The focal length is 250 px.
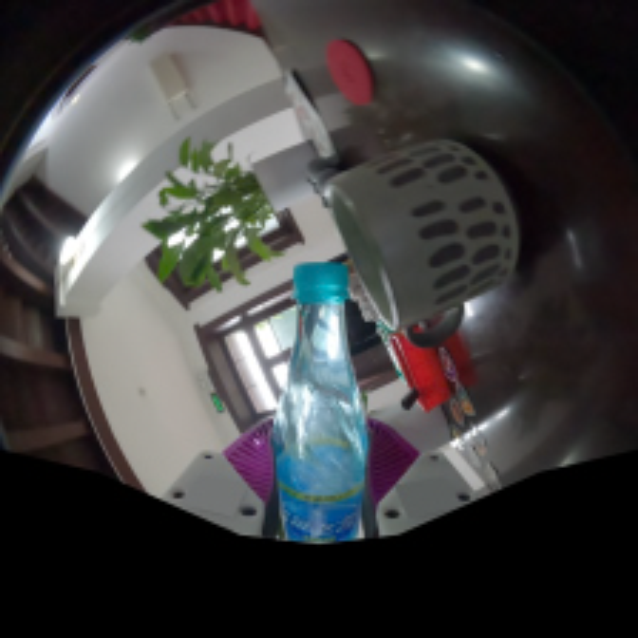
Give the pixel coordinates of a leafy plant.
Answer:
(206,206)

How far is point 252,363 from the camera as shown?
4214 millimetres

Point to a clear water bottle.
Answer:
(320, 414)
